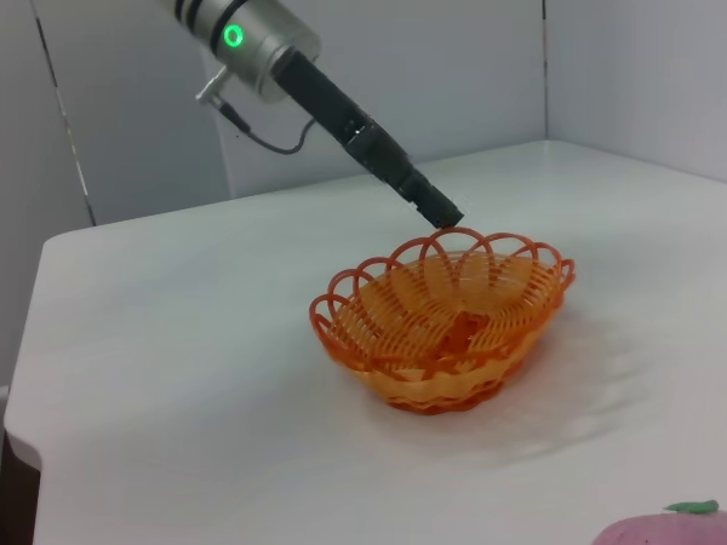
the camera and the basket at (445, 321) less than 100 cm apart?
yes
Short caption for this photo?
Robot arm over a woven basket
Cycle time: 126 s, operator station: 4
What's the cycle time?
126 s
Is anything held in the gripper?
Nothing visibly held
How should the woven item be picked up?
Grip the rim gently
